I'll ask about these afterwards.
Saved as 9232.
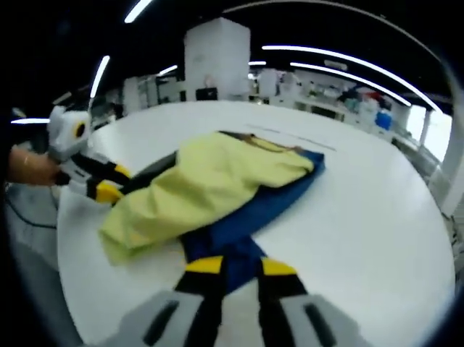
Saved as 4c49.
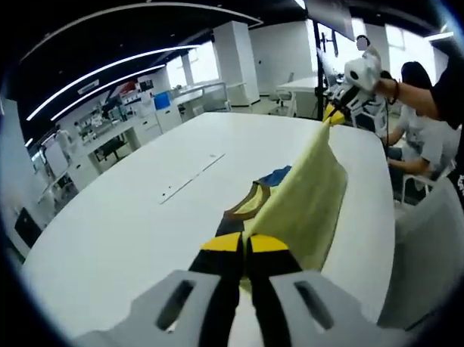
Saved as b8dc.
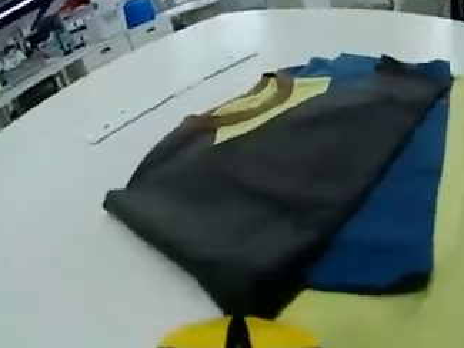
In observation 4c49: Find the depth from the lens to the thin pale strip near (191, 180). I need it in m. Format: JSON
{"value_m": 0.50}
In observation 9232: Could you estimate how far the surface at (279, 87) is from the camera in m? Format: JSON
{"value_m": 1.96}
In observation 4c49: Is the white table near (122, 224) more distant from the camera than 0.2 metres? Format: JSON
{"value": true}
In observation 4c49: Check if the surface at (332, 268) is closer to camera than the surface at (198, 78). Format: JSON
{"value": true}
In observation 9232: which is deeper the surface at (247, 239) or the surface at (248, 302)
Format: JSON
{"value": "surface at (247, 239)"}
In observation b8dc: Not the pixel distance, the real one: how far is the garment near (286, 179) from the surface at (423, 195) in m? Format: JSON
{"value_m": 0.09}
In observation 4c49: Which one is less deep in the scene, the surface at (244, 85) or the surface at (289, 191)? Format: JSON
{"value": "surface at (289, 191)"}
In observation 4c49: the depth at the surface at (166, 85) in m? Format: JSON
{"value_m": 5.98}
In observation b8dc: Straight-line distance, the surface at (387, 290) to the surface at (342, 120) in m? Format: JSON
{"value_m": 0.15}
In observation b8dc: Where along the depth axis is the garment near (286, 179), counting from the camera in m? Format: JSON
{"value_m": 0.19}
